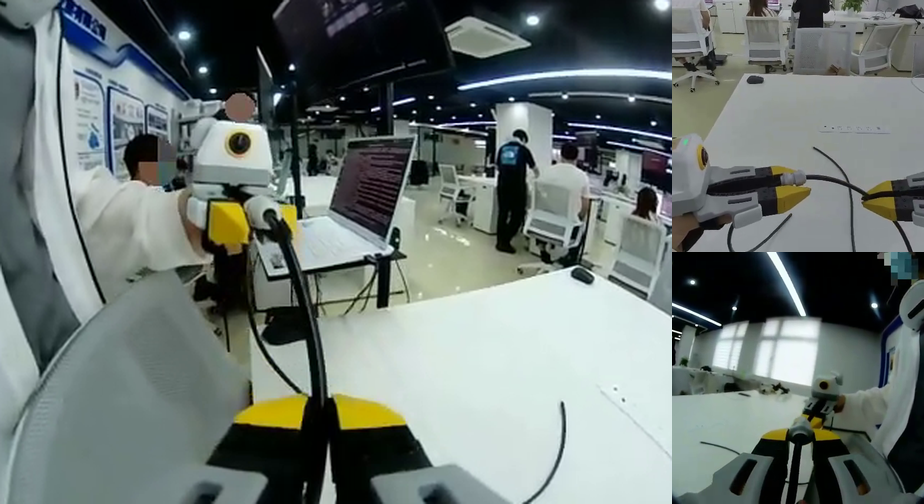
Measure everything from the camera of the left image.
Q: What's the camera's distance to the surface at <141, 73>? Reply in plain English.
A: From where the picture was taken, the surface at <141, 73> is about 2201 mm away.
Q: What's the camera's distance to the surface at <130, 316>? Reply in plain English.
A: From where the picture was taken, the surface at <130, 316> is about 274 mm away.
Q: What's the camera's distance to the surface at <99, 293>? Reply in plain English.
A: From where the picture was taken, the surface at <99, 293> is about 263 mm away.
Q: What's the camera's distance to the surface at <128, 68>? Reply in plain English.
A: From where the picture was taken, the surface at <128, 68> is about 1903 mm away.
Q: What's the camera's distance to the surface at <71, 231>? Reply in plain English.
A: From where the picture was taken, the surface at <71, 231> is about 236 mm away.
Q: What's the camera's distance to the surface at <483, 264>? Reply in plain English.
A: From where the picture was taken, the surface at <483, 264> is about 2894 mm away.
